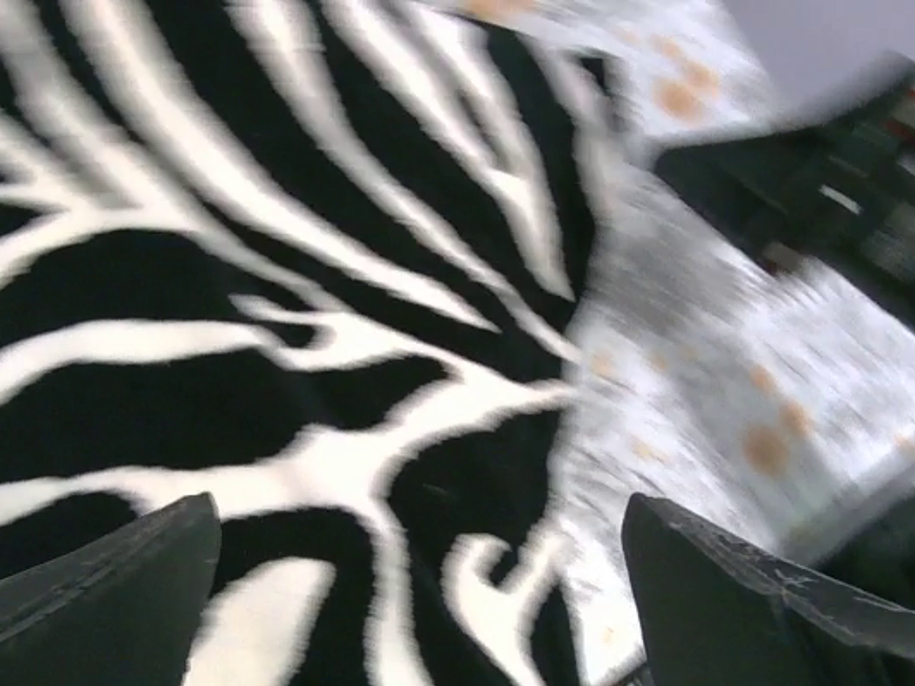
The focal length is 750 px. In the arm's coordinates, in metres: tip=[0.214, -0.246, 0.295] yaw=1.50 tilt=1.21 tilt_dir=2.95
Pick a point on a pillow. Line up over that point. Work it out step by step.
Pillow: at (222, 270)
Where the gripper would land: (277, 581)
Error right in the picture ≈ -0.035 m
Error up in the picture ≈ 0.139 m
Picture right, in the arm's axes = (cos(yaw), sin(yaw)) = (cos(1.50), sin(1.50)) = (0.071, 0.997)
Picture up, in the arm's axes = (-sin(yaw), cos(yaw)) = (-0.997, 0.071)
Move = error right × picture right + error up × picture up = -0.035 × (0.071, 0.997) + 0.139 × (-0.997, 0.071) = (-0.141, -0.025) m
New position = tip + move = (0.214, -0.246) + (-0.141, -0.025) = (0.073, -0.271) m
Distance to move = √((-0.141)² + (-0.025)²) = 0.143 m
Already lined up (within 0.02 m)? 0.143 ≥ 0.02, so no
